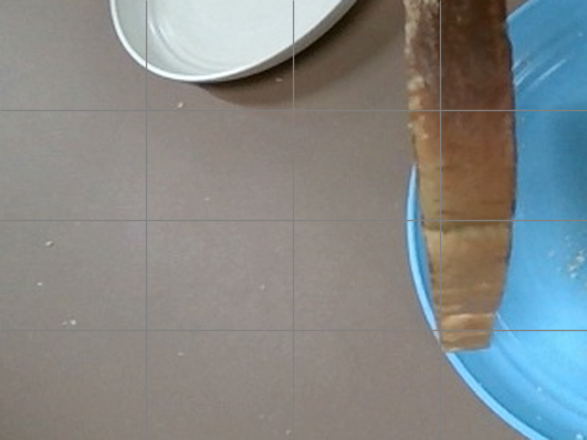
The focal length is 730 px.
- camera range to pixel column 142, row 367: 0.397m.
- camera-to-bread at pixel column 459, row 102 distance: 0.113m.
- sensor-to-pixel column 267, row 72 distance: 0.412m.
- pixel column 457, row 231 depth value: 0.127m.
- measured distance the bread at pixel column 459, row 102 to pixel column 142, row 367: 0.316m.
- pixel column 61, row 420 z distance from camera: 0.418m.
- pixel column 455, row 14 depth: 0.116m.
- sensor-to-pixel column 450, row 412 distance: 0.294m.
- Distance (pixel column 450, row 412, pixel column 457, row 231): 0.186m.
